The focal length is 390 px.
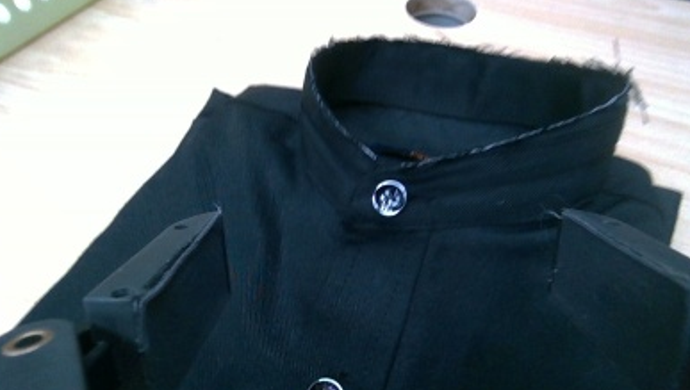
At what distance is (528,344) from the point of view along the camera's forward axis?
11.3 centimetres

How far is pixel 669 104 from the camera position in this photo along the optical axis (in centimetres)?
21.6

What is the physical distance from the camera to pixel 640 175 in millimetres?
152

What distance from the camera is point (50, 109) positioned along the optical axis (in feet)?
0.717

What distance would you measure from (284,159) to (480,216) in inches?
3.31

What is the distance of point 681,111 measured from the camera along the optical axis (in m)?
0.212

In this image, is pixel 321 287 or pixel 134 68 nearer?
pixel 321 287

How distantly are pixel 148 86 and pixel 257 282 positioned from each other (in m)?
0.161

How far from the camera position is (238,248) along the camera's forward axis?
0.455 ft

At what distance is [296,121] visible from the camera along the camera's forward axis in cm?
18.4

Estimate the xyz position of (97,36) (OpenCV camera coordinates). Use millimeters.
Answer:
(-165, -106, 260)

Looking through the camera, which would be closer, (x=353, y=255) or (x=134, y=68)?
(x=353, y=255)

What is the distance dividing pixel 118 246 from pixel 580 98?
6.99 inches

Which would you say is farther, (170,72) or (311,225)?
(170,72)

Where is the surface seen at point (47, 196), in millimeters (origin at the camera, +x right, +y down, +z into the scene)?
(-140, 1, 183)

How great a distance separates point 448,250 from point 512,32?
0.202 meters

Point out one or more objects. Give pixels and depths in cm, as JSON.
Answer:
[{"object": "button placket", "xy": [387, 200], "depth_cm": 12.3}]

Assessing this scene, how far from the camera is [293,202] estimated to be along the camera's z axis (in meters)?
0.150
